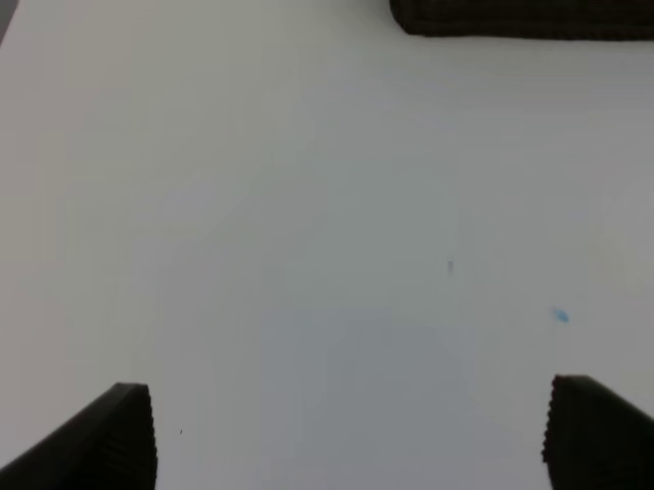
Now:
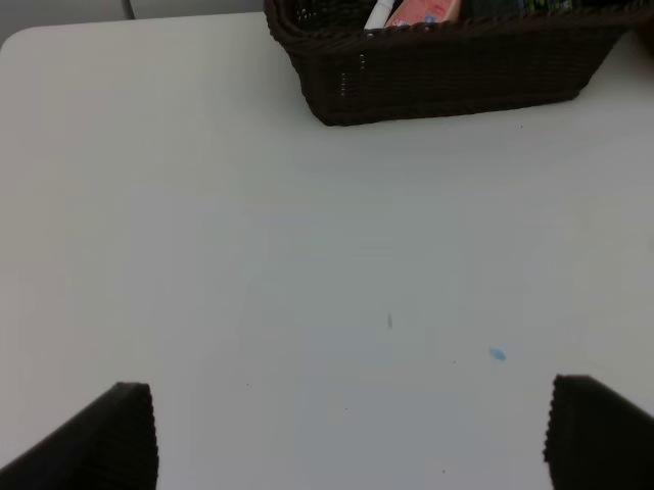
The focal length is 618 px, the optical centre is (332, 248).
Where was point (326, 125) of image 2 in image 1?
[407, 33]
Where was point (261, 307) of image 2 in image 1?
[317, 229]
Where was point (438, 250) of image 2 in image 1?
[515, 191]
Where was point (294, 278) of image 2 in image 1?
[355, 201]
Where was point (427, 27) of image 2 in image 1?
out of view
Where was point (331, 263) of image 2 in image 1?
[396, 191]
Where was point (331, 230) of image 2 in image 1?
[400, 154]
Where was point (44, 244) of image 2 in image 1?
[98, 130]
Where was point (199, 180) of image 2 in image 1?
[264, 80]
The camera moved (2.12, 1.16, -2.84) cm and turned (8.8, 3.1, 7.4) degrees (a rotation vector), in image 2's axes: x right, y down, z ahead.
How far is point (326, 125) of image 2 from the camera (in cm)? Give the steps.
Match in image 1: (407, 33)
Lens distortion: small
Without the rotation = (407, 33) rotated by (-8.8, -3.1, -7.4) degrees = (350, 130)
Shift in x = 350 - 326 = 24 px
Pixels from centre = 350 - 332 = 18 px
Depth = (focal length * move right - pixels from centre * move ahead) / shift = (618 * 2.12 - 18 * (-2.84)) / 24 = (1310.16 - (-51.12)) / 24 = 1361.28 / 24 = 56.7 cm
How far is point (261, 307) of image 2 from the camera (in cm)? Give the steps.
Match in image 1: (317, 229)
Lens distortion: small
Without the rotation = (317, 229) rotated by (-8.8, -3.1, -7.4) degrees = (287, 328)
Shift in x = 287 - 261 = 26 px
Pixels from centre = 287 - 332 = -45 px
Depth = (focal length * move right - pixels from centre * move ahead) / shift = (618 * 2.12 - (-45) * (-2.84)) / 26 = (1310.16 - 127.8) / 26 = 1182.36 / 26 = 45.5 cm
